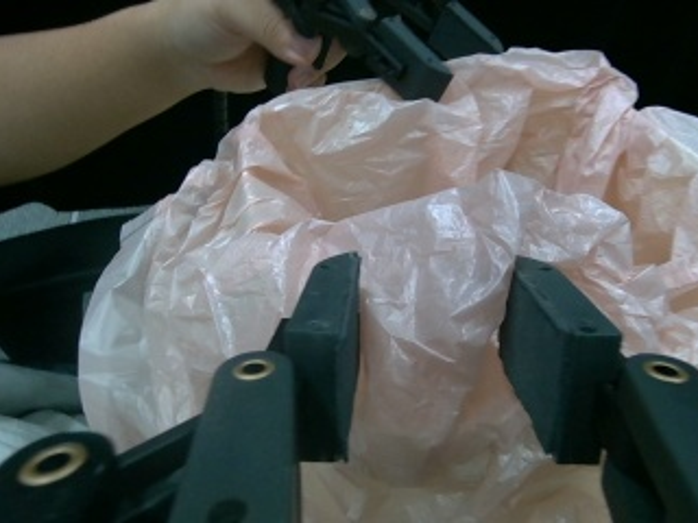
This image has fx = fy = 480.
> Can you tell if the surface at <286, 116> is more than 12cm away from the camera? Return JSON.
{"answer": true}
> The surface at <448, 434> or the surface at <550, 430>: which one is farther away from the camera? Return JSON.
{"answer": "surface at <448, 434>"}
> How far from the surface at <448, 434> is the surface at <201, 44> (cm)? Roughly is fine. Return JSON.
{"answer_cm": 29}
